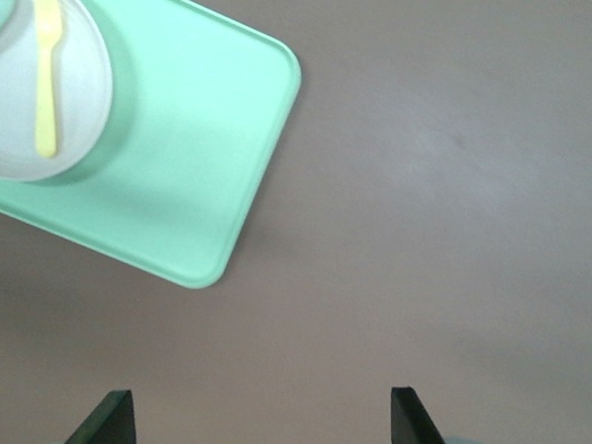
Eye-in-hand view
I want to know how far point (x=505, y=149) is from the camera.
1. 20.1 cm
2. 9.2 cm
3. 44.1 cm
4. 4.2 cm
3.

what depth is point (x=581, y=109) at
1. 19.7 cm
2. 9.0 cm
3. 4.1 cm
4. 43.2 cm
4.

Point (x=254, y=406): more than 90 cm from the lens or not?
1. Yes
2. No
2.

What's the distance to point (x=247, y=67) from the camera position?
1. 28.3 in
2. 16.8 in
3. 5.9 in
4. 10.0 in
2.

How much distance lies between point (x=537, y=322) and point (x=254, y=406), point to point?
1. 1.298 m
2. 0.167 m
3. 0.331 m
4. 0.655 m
3.

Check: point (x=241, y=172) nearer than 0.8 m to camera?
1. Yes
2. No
1.

